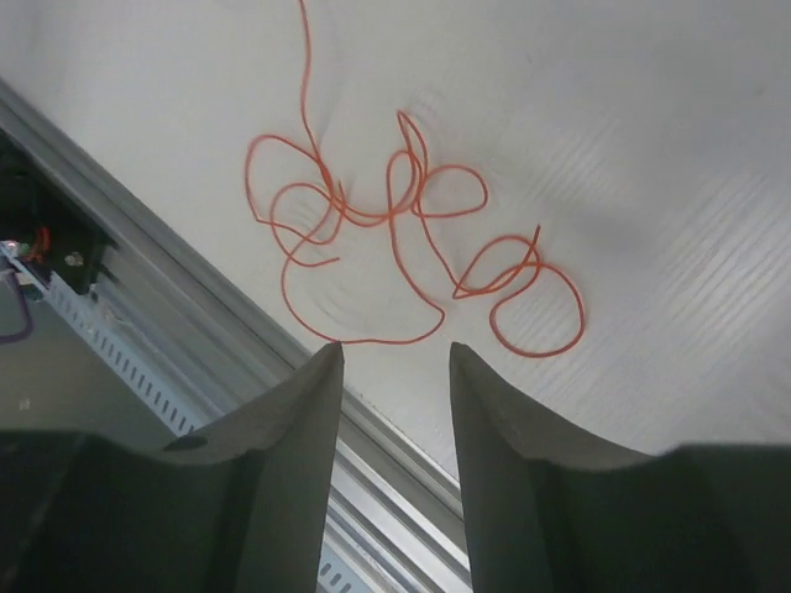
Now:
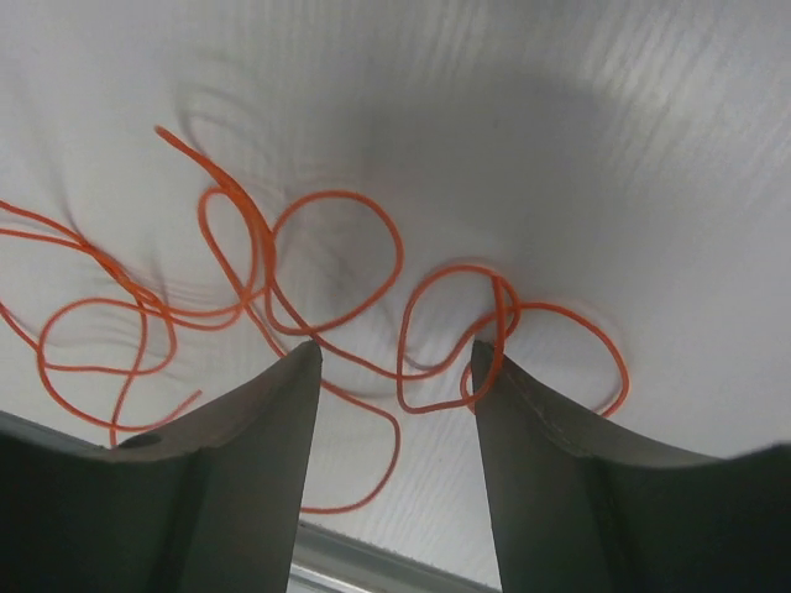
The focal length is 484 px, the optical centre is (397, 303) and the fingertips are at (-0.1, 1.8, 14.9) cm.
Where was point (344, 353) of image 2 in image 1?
[432, 265]
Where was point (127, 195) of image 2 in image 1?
[355, 141]
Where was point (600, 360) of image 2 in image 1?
[571, 314]
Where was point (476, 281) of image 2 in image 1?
[521, 246]
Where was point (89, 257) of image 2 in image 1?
[316, 166]
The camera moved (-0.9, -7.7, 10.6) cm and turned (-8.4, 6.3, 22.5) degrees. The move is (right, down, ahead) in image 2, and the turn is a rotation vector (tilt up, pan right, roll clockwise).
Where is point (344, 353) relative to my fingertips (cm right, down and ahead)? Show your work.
In image 1: (432, 265)
Lens distortion: small
Corrected for the turn = (432, 265) rotated by (8.4, -6.3, -22.5) degrees = (349, 194)
Shift in y = 194 - 353 = -159 px
Pixels from centre = 194 - 303 = -109 px
Depth = (focal length × move down - pixels from centre × move ahead) / shift = (484 × (-7.7) - (-109) × 10.6) / (-159) = (-3726.8 - (-1155.4)) / (-159) = -2571.4 / (-159) = 16.2 cm
Right of the camera = (x - centre x) × depth / focal length = (344 - 397) × 16.2 / 484 = -1.8 cm
Down from the camera = (y - centre y) × depth / focal length = (353 - 303) × 16.2 / 484 = 1.7 cm
From the fingertips = (right, down, depth) - fingertips = (-1.8, 1.7, 16.2) - (-0.1, 1.8, 14.9) = (-1.7, -0.1, 1.3) cm
Would closing now pinch that exact spot? maybe
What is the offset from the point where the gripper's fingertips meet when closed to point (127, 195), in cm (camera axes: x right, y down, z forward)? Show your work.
In image 1: (355, 141)
Lens distortion: small
Corrected for the turn = (355, 141) rotated by (8.4, -6.3, -22.5) degrees = (219, 97)
Shift in y = 97 - 195 = -98 px
Pixels from centre = 97 - 303 = -206 px
Depth = (focal length × move down - pixels from centre × move ahead) / shift = (484 × (-7.7) - (-206) × 10.6) / (-98) = (-3726.8 - (-2183.6)) / (-98) = -1543.2 / (-98) = 15.7 cm
Right of the camera = (x - centre x) × depth / focal length = (127 - 397) × 15.7 / 484 = -8.8 cm
Down from the camera = (y - centre y) × depth / focal length = (195 - 303) × 15.7 / 484 = -3.5 cm
From the fingertips = (right, down, depth) - fingertips = (-8.8, -3.5, 15.7) - (-0.1, 1.8, 14.9) = (-8.7, -5.3, 0.8) cm
Would closing now pinch that exact spot? no
